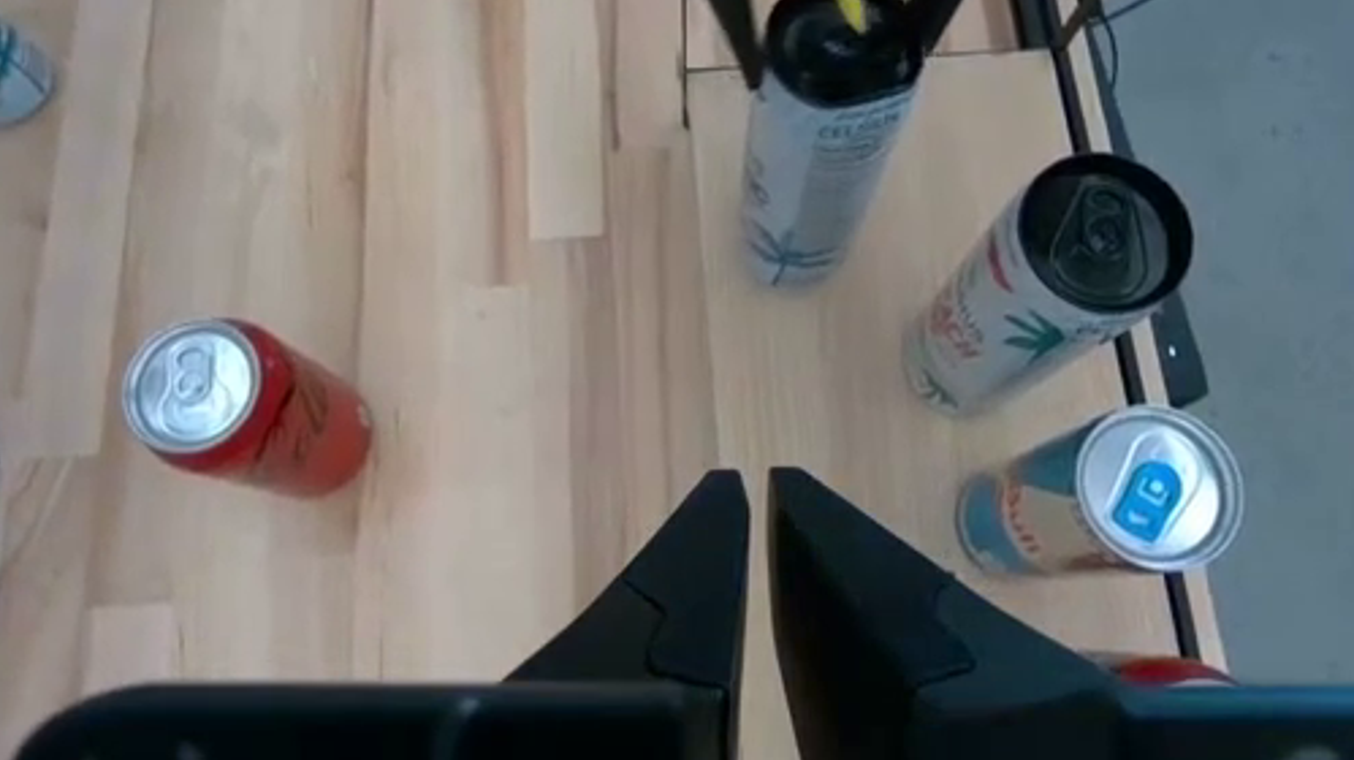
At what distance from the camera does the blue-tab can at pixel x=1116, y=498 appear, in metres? roughly 0.278 metres
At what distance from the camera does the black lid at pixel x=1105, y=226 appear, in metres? roughly 0.280 metres
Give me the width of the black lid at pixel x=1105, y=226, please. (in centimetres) roughly 5.4 centimetres
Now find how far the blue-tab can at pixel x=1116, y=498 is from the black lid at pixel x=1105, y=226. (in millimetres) roughly 86 millimetres
